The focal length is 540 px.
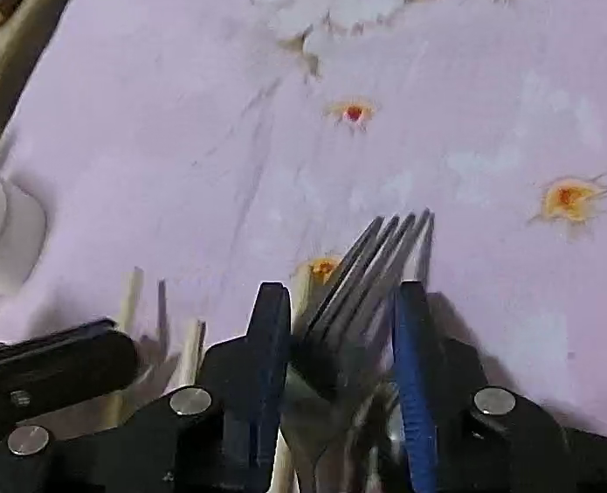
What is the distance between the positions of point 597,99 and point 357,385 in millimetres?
92

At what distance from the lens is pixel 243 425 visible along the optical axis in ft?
0.270

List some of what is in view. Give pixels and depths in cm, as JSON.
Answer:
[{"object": "fork", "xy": [373, 261], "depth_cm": 13.6}]

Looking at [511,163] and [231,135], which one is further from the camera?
[231,135]

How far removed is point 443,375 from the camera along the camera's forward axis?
89 mm

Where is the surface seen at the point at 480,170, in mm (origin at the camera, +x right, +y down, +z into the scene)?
(44, -18, 129)

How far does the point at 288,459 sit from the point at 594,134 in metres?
0.109

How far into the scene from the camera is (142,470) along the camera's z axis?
6.9cm

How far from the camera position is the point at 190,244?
0.181 metres

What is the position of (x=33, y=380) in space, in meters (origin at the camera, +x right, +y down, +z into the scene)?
(-0.076, 0.040, 0.136)

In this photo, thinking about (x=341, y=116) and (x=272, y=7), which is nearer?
(x=341, y=116)

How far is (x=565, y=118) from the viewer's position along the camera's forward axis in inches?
4.72

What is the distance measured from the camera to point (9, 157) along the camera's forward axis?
334 millimetres

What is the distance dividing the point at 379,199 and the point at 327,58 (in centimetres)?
6.8

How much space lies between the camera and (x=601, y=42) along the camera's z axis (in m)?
0.122

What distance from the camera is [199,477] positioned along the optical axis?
74 mm

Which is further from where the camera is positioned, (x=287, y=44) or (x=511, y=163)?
(x=287, y=44)

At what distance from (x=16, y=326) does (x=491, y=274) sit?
22.3cm
